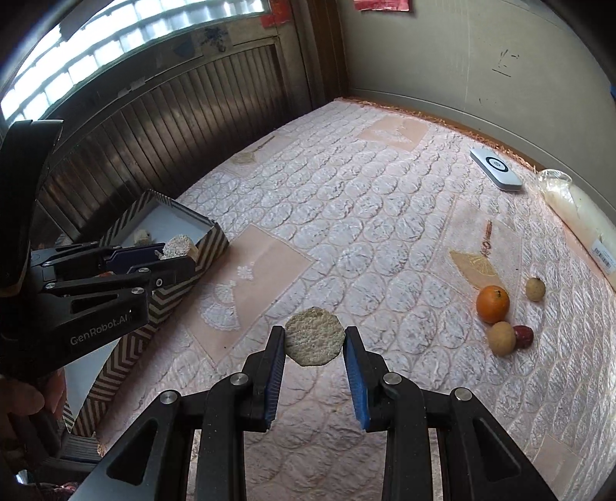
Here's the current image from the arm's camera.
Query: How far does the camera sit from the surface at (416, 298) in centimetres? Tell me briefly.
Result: 19.2 centimeters, roughly.
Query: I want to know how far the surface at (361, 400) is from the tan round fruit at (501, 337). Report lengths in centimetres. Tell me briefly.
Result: approx 15.1 centimeters
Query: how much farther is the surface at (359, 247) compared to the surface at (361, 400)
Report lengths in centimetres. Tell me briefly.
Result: 15.5 centimeters farther.
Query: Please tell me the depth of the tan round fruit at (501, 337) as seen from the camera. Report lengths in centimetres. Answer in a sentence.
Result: It's roughly 13.9 centimeters from the lens.
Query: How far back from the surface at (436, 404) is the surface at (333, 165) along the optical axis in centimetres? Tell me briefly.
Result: Just about 24.9 centimeters.
